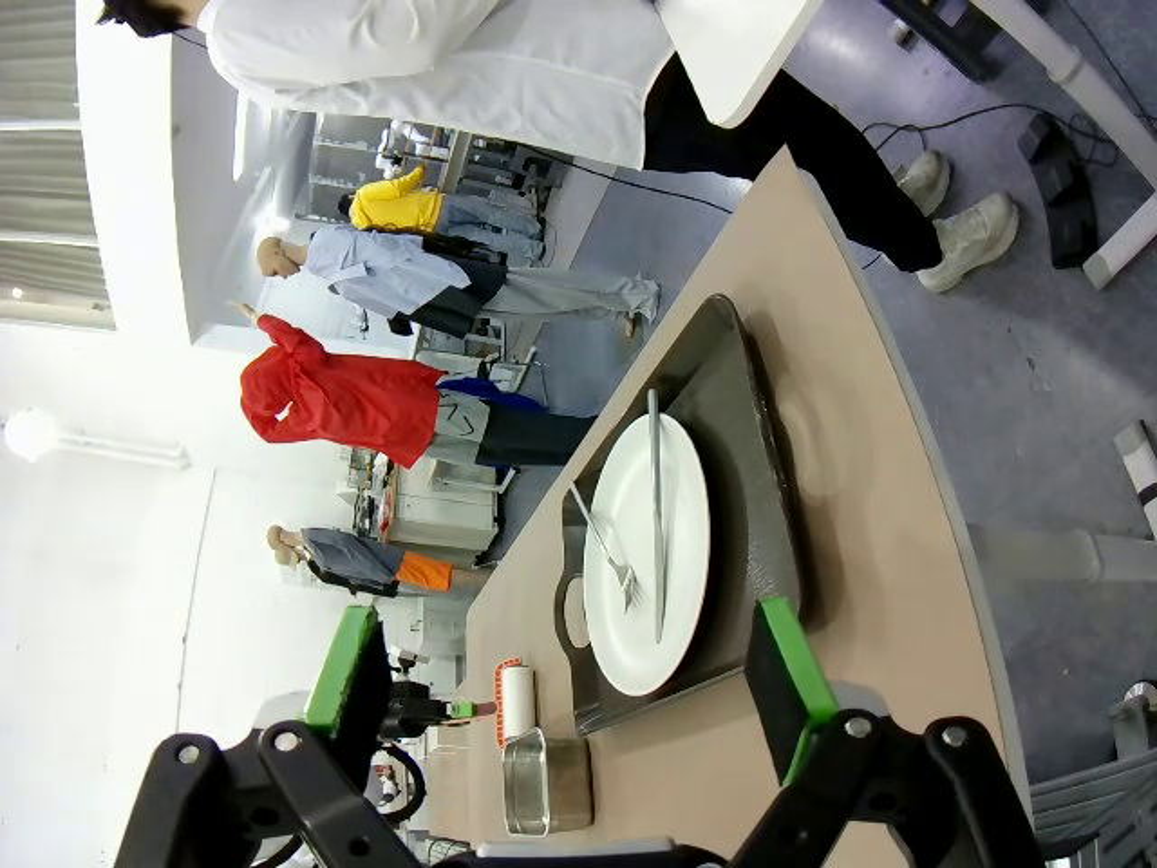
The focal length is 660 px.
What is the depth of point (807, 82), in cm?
182.9
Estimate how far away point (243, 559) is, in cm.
500.0
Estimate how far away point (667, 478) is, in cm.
57.3
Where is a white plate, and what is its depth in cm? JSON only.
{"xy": [637, 664], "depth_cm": 56.9}
